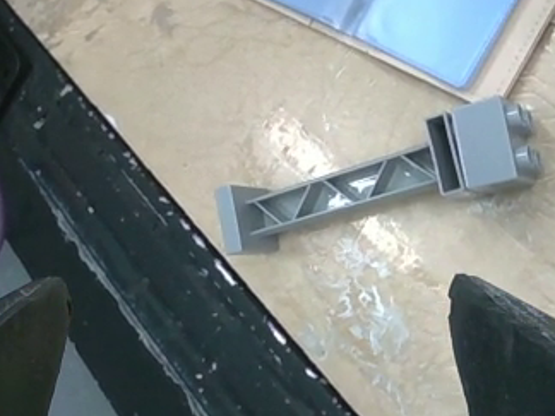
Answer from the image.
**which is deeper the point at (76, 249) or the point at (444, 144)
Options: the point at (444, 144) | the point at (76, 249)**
the point at (76, 249)

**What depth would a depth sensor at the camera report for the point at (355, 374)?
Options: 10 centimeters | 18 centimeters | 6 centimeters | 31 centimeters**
31 centimeters

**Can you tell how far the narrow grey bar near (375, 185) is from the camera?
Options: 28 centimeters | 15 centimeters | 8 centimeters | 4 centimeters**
28 centimeters

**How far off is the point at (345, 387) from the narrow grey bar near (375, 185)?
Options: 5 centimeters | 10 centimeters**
10 centimeters

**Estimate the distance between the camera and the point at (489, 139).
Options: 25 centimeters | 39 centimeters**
25 centimeters

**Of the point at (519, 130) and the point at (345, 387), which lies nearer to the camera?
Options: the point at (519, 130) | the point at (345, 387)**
the point at (519, 130)

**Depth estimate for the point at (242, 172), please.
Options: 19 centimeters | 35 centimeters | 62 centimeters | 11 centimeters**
35 centimeters

